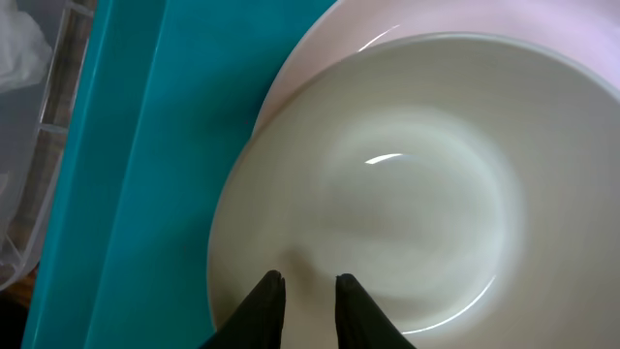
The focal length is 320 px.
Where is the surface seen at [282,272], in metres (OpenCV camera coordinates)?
(-0.011, 0.036, 0.117)

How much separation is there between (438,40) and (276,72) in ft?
0.197

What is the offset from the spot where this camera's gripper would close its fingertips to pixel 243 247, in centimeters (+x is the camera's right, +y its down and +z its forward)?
(-2.2, -0.8, 1.5)

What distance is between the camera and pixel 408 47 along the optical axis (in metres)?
0.106

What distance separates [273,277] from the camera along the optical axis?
3.43 inches

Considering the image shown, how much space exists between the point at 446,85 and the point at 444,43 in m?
0.015

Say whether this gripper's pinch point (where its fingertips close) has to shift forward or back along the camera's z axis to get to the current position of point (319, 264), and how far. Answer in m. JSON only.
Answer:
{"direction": "forward", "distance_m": 0.028}

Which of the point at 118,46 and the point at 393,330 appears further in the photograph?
the point at 118,46

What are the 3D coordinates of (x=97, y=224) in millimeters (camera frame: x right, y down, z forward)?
(-86, 20, 125)

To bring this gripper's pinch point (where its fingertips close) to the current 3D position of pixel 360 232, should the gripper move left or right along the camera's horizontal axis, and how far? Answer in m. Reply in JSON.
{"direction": "right", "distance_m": 0.021}

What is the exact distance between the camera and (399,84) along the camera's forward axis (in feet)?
0.368

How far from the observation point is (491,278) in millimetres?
129

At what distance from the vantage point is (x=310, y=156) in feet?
0.382

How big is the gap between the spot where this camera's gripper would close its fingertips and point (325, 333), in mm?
39

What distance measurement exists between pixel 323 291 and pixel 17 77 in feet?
0.436

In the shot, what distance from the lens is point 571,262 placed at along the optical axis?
12.6 cm

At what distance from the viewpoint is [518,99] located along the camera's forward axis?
0.115 m

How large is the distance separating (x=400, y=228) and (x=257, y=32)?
0.096m

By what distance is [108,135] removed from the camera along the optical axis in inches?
4.68

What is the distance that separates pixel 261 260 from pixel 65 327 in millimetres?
89

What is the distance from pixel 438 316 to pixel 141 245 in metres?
0.127

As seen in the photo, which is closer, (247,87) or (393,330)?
(393,330)

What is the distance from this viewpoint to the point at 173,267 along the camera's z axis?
0.432 feet

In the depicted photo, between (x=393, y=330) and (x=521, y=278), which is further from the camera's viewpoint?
(x=521, y=278)

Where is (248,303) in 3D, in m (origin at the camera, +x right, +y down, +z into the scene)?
(-0.014, 0.029, 0.072)
